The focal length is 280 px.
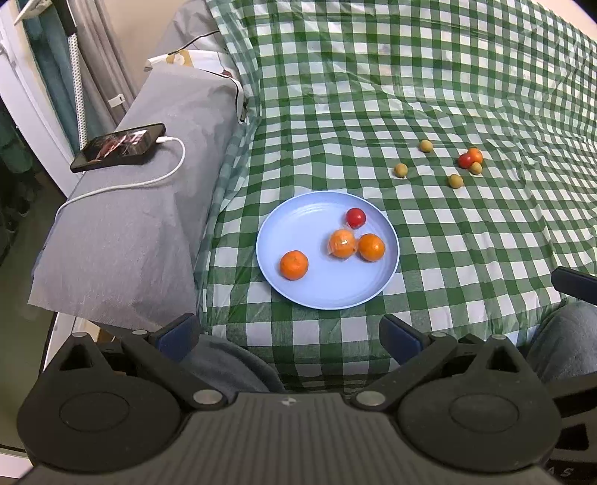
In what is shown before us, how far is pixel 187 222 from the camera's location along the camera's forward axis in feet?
1.162

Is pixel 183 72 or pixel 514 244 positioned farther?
pixel 183 72

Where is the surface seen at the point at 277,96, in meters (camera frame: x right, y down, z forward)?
(-0.033, -0.376, 0.611)

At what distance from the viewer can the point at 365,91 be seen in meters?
0.590

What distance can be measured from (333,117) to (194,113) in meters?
0.332

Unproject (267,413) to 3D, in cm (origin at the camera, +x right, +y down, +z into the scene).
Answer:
(-0.5, 3.7, 5.4)

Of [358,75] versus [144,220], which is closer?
[144,220]

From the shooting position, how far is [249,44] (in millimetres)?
502

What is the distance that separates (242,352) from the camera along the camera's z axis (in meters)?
0.317

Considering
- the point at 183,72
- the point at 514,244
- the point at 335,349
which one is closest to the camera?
the point at 335,349

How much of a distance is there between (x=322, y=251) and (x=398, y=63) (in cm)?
55.7

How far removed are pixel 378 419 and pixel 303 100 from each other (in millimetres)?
689

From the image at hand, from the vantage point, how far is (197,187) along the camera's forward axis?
0.382 metres

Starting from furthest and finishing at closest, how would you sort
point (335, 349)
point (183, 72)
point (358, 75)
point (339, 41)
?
point (358, 75), point (339, 41), point (183, 72), point (335, 349)

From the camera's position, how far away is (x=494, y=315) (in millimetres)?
308

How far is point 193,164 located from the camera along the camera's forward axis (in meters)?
0.374

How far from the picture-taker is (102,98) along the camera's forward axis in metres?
0.632

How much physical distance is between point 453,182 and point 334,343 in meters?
0.364

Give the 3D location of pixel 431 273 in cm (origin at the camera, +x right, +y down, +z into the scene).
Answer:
(20.1, 3.6, 36.0)

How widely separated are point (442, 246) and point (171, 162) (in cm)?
41.0

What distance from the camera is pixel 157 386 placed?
0.059 meters

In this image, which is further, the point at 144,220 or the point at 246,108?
the point at 246,108

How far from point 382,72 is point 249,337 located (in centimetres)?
67.3
